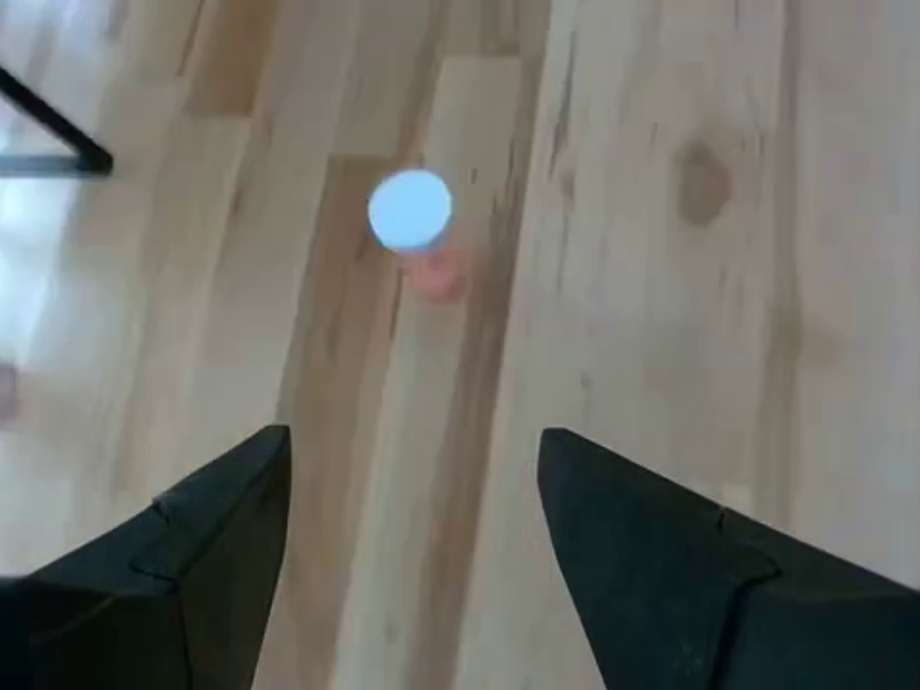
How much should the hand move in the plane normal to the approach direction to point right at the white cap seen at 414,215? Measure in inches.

right: 0.1 in, up: 1.1 in

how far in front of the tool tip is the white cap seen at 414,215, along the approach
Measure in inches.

3.9 in

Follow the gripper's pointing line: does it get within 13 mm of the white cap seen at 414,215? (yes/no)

no

